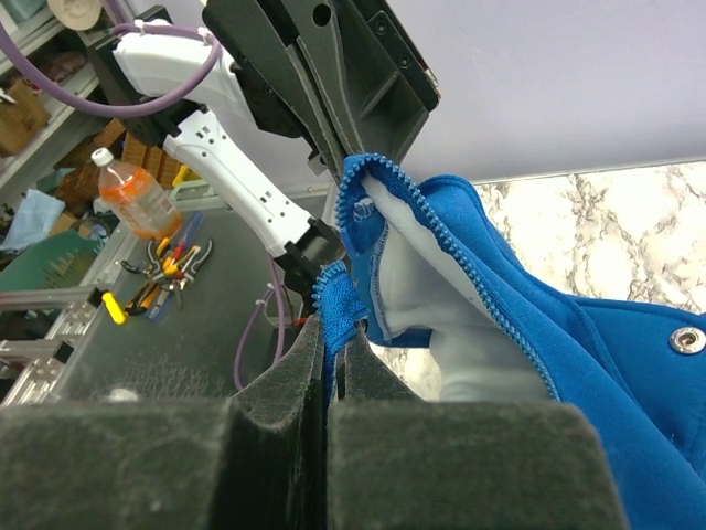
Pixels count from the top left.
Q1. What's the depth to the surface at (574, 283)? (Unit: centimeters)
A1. I'd say 58.6cm.

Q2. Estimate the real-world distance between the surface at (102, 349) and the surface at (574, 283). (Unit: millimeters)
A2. approx 763mm

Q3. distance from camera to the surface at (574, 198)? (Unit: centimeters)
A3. It's about 68.2cm away.

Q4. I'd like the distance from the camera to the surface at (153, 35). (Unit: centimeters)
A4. Roughly 41.2cm from the viewpoint.

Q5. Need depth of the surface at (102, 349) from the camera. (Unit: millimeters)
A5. 741mm, roughly.

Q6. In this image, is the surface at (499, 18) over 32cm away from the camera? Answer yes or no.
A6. yes

